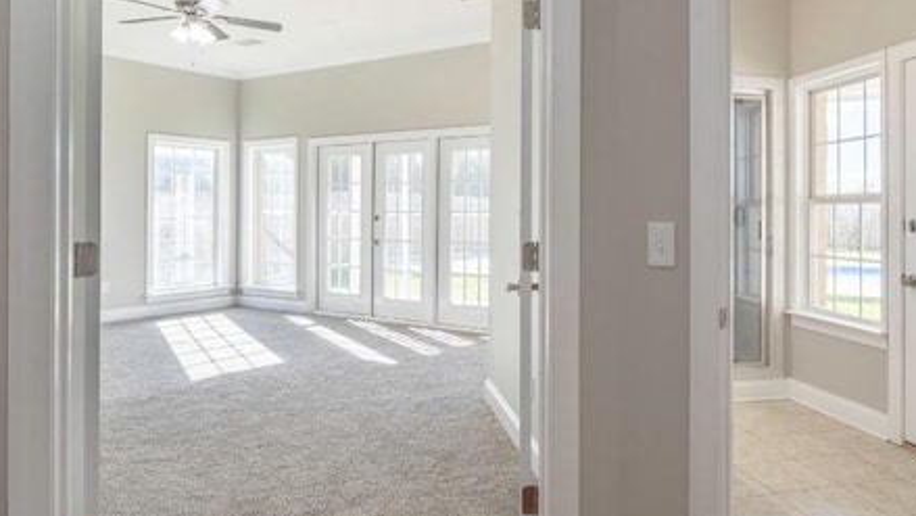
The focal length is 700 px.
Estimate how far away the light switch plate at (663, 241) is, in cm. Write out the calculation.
Edge pixels: (661, 221), (662, 268)
Real size: about 13.5 cm
Apparent size = sqrt((662 - 661)^2 + (268 - 221)^2) = 47 px
Depth = focal length * real size / apparent size = 700 * 13.5 / 47 = 201.1 cm
